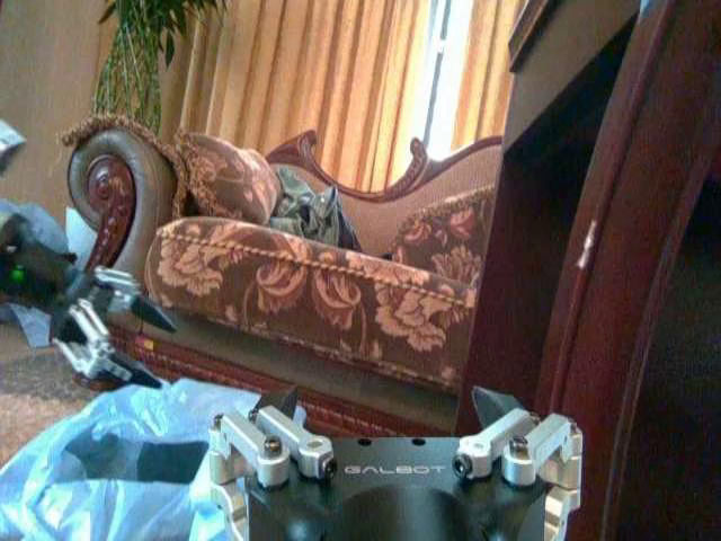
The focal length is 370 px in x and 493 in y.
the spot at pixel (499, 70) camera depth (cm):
247.7
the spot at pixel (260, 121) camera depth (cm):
265.6
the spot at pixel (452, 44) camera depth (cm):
251.6
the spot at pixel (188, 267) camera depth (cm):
99.0
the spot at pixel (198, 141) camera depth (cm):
116.4
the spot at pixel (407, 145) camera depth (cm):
254.0
